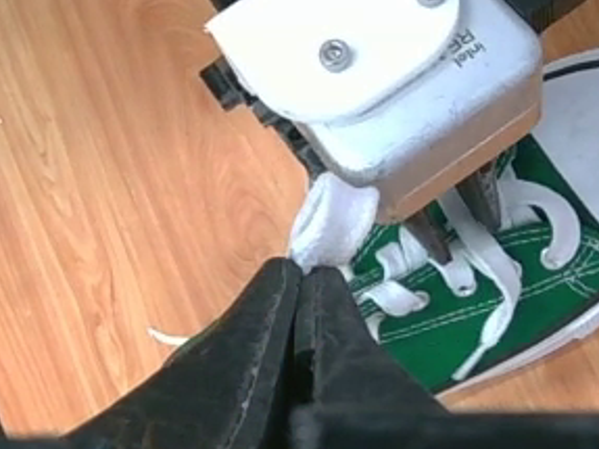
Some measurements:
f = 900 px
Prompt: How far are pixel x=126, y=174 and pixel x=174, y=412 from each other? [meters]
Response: about 0.357 m

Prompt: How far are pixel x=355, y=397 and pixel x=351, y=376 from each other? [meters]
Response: about 0.006 m

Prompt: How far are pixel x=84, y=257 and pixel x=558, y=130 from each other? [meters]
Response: about 0.240 m

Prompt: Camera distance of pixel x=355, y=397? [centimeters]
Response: about 9.0 cm

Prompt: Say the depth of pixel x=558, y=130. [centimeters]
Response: about 31.3 cm

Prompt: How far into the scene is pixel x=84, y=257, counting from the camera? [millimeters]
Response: about 443 mm

